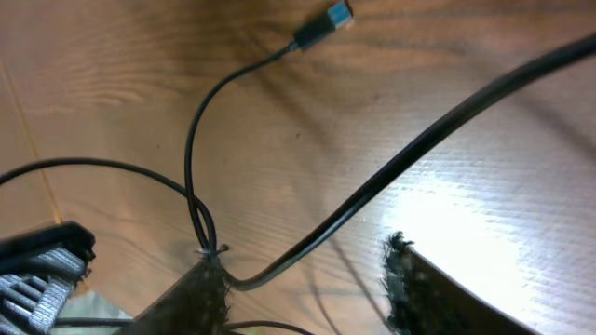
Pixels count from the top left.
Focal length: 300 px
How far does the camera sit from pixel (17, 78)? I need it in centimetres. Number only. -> 61.1
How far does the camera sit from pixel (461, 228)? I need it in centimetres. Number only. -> 19.9
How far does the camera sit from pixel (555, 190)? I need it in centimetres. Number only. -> 16.4
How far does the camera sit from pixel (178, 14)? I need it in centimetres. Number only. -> 29.0
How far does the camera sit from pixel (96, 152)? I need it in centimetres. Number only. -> 49.3
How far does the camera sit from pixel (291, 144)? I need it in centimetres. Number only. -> 25.8
